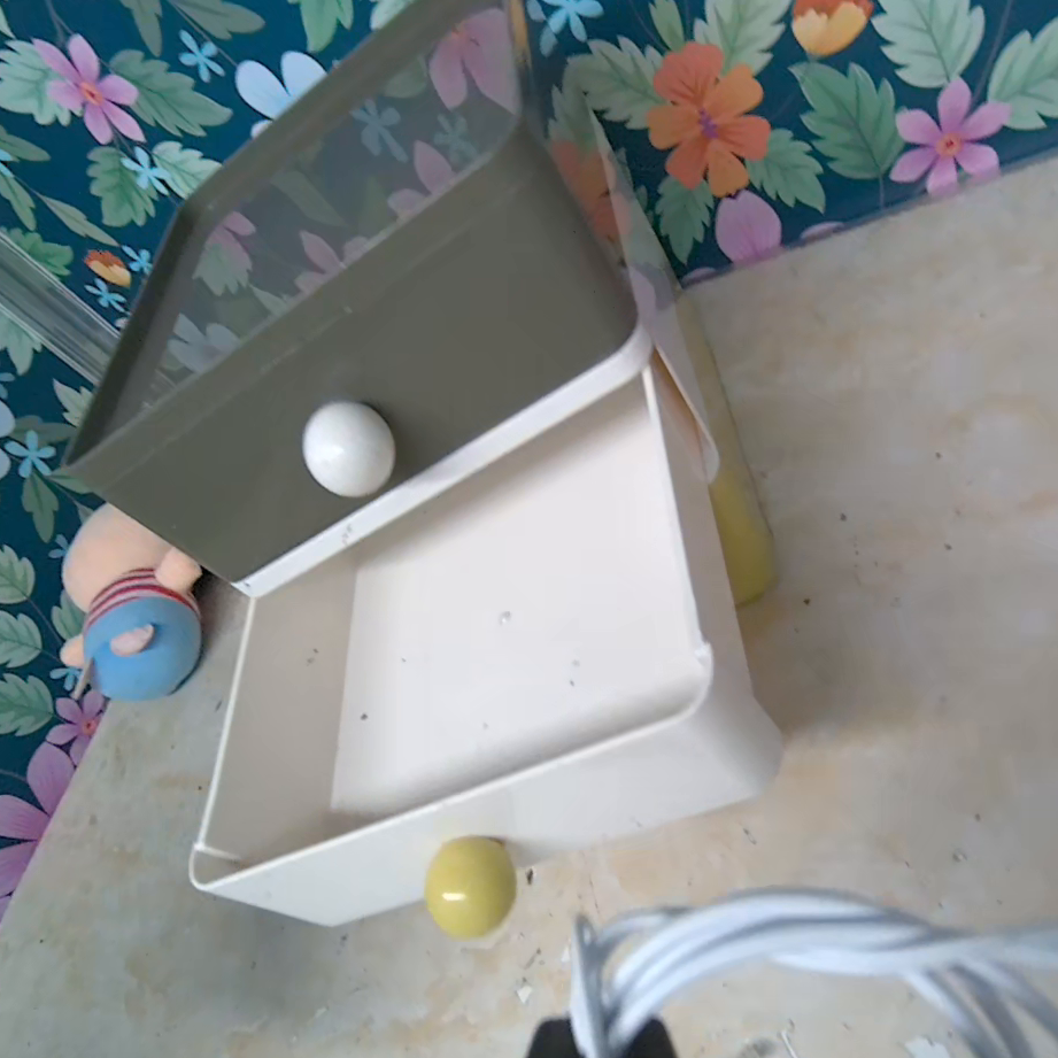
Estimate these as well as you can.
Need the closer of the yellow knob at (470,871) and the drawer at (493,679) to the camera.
The yellow knob

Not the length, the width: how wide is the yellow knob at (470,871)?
2.7 cm

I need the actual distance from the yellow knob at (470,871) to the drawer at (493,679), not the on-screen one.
8.8 cm

